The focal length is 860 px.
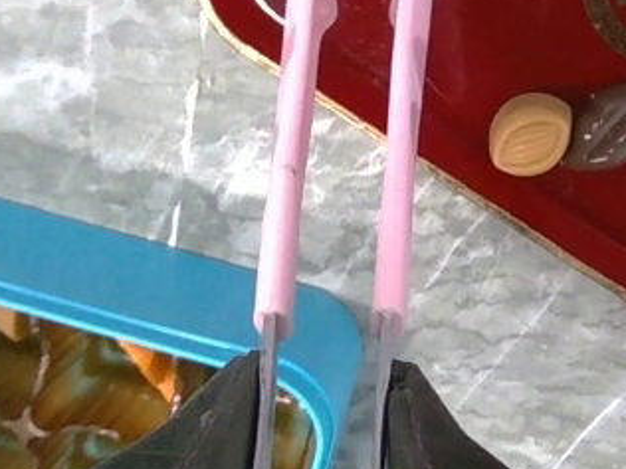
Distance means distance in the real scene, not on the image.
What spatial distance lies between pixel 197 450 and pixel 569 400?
207 millimetres

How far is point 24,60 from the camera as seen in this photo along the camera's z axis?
0.28 m

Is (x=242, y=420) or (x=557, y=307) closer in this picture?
(x=242, y=420)

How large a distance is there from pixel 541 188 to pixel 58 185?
15.8cm

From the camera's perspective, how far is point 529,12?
0.794ft

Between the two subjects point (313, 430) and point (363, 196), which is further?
point (363, 196)

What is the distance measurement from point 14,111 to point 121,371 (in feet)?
0.31

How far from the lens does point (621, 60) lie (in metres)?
0.24

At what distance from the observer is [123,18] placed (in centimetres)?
27.0

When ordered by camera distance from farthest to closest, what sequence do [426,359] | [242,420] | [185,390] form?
[426,359], [185,390], [242,420]

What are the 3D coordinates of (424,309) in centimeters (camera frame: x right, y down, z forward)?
(3.7, 2.5, 27.9)

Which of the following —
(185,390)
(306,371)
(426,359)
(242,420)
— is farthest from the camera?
(426,359)

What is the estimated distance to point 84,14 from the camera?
0.27 m

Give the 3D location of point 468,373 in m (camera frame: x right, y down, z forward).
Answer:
(0.052, 0.046, 0.283)

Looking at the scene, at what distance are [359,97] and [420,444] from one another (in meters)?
0.17

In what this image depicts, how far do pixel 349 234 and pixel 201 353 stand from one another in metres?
0.07

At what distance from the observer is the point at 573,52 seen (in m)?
0.24

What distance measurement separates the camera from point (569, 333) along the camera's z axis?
271 millimetres

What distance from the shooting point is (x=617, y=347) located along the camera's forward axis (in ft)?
0.89

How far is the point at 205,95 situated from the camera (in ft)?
0.89

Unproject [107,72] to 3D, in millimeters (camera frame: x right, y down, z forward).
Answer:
(-64, -51, 276)

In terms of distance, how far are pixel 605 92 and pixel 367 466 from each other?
151mm

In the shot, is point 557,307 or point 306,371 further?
point 557,307
